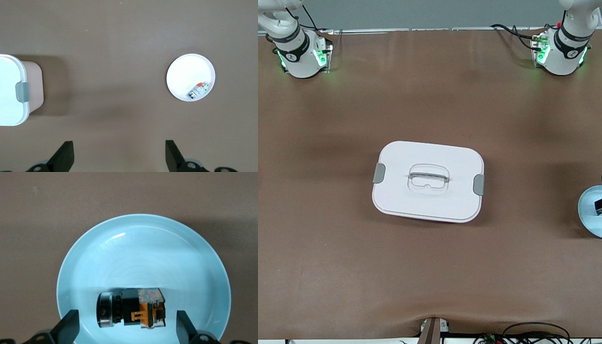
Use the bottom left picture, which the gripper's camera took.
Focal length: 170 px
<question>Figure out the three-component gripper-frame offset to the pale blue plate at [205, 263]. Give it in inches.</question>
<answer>3 inches to the right, 2 inches up and 0 inches forward to reach the pale blue plate at [205, 263].</answer>
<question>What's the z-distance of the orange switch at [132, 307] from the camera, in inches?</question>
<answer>It's 6 inches away.</answer>
